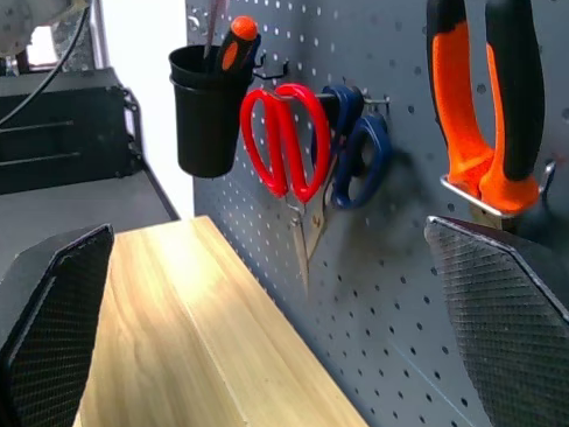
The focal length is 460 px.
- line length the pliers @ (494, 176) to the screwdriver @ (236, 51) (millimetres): 232
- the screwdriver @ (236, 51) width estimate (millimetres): 24
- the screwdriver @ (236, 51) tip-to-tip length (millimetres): 45
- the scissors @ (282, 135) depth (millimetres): 334
